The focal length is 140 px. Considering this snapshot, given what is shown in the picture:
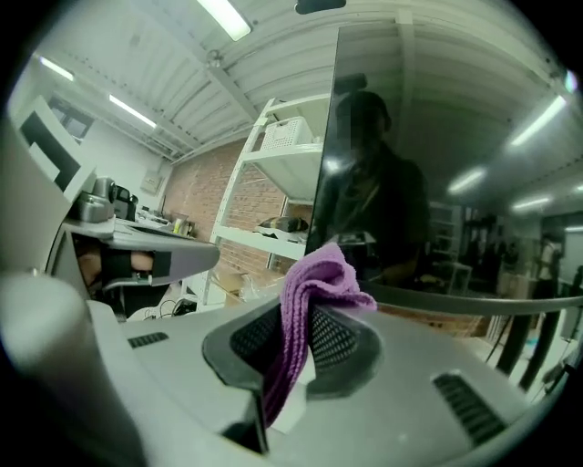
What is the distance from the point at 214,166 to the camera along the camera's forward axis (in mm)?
2096

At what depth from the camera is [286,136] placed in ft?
1.993

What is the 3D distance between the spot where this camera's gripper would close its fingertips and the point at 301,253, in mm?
328

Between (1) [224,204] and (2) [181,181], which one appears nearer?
(1) [224,204]

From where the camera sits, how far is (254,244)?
51.4 centimetres

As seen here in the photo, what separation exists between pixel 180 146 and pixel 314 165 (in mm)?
4246

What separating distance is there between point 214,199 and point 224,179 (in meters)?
0.333

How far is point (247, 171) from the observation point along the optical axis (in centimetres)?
164.6

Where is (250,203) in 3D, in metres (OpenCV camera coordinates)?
(-0.500, -0.305, 1.493)

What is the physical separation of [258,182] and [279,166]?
907mm

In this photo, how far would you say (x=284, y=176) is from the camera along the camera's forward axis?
80.9cm

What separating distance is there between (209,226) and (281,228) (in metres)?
1.492

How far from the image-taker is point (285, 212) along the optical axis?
1197mm

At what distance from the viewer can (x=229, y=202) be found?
654mm

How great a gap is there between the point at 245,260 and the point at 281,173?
96.7cm

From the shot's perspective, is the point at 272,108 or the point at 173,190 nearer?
the point at 272,108

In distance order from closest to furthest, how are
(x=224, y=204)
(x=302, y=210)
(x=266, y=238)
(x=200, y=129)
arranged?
(x=266, y=238) → (x=224, y=204) → (x=302, y=210) → (x=200, y=129)

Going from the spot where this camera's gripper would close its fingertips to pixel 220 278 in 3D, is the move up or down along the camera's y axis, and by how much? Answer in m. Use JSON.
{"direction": "down", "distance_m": 0.177}

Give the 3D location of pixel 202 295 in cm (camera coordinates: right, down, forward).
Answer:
(-47.0, 32.9, 59.3)

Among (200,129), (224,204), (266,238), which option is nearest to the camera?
(266,238)

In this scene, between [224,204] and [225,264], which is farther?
[225,264]

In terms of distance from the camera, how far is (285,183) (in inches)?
35.65

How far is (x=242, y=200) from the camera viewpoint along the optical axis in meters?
1.561

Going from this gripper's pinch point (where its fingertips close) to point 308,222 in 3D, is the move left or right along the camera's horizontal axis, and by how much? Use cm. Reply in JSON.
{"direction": "right", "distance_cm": 12.3}

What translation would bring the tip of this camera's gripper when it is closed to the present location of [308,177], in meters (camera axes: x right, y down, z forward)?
(0.085, -0.354, 0.638)

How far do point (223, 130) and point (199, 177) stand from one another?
1.070m

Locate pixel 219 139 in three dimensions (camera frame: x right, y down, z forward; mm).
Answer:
(-1324, -1631, 2008)
